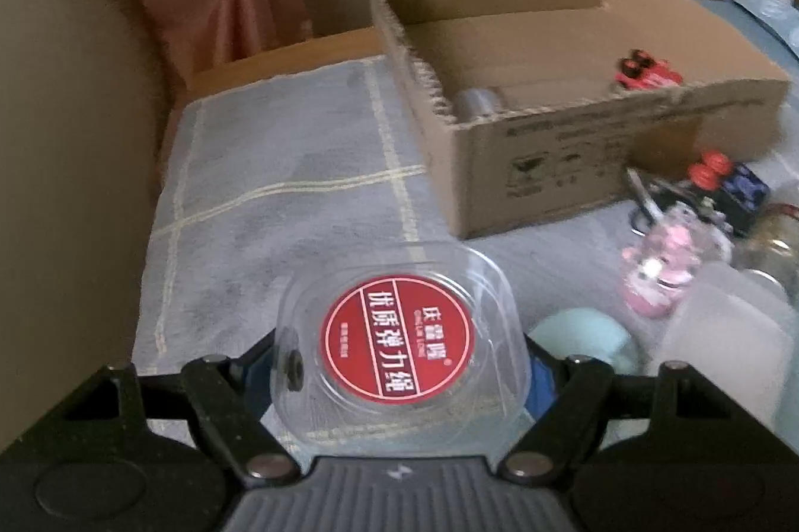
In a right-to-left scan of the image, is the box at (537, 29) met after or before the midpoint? before
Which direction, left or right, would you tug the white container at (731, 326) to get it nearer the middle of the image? left
